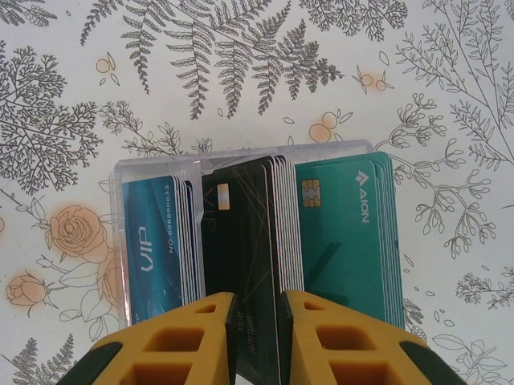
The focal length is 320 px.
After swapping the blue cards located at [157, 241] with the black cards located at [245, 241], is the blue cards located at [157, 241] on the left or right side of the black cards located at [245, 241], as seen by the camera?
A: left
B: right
B
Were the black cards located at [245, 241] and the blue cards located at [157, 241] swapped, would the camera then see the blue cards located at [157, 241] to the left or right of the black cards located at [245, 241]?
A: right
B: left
A
